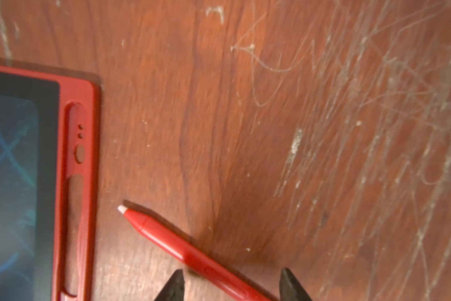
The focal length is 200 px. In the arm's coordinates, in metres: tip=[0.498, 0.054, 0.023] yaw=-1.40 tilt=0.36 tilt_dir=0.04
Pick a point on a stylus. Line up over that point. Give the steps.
Stylus: at (192, 255)
Where the gripper would land: (236, 276)
Offset right in the picture ≈ -0.021 m
Offset up in the picture ≈ 0.011 m
Picture right, in the arm's axes = (cos(yaw), sin(yaw)) = (cos(-1.40), sin(-1.40)) = (0.170, -0.985)
Picture up, in the arm's axes = (-sin(yaw), cos(yaw)) = (0.985, 0.170)
Move = offset right × picture right + offset up × picture up = -0.021 × (0.170, -0.985) + 0.011 × (0.985, 0.170) = (0.007, 0.023) m
New position = tip + move = (0.498, 0.054) + (0.007, 0.023) = (0.505, 0.077) m
Length of the move = √(0.007² + 0.023²) = 0.024 m
Lined up to begin with (within 0.02 m)? 0.024 ≥ 0.02, so no
